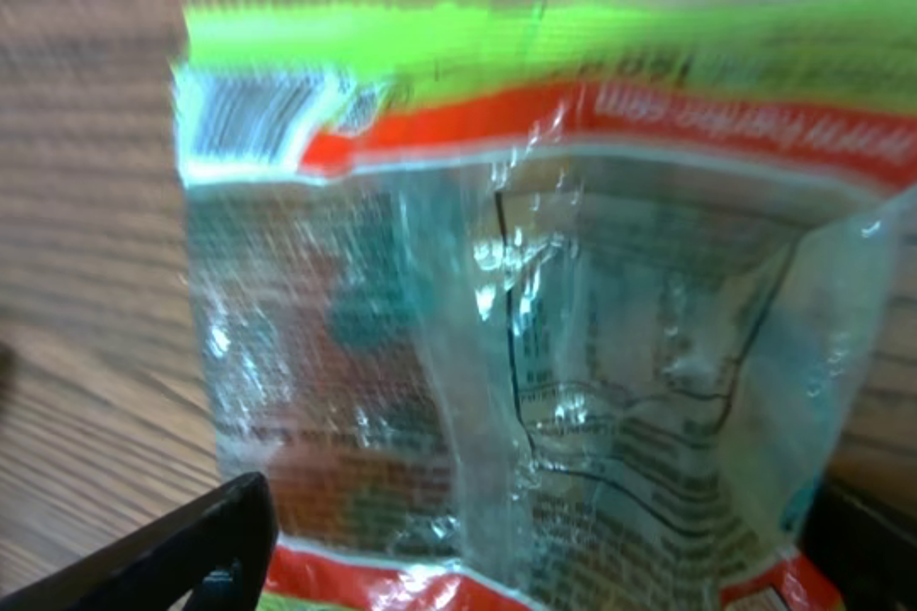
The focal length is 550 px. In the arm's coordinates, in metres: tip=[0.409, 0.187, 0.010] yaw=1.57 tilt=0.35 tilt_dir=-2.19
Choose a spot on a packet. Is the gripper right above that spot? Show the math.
Packet: pixel (544, 209)
Spot straight below the gripper: (537, 500)
Offset right in the image: about 0.000 m
Offset up in the image: about 0.050 m
Image right, in the arm's axes = (cos(yaw), sin(yaw)) = (cos(1.57), sin(1.57)) = (0.001, 1.000)
Image up, in the arm's axes = (-sin(yaw), cos(yaw)) = (-1.000, 0.001)
Move = offset right * image right + offset up * image up = 0.000 * (0.001, 1.000) + 0.050 * (-1.000, 0.001) = (-0.050, 0.000) m
Goal = tip + move = (0.409, 0.187) + (-0.050, 0.000) = (0.359, 0.187) m
Distance to move = sqrt((-0.050)^2 + 0.000^2) = 0.050 m
Lined up (within 0.02 m)? 0.050 >= 0.02, so no
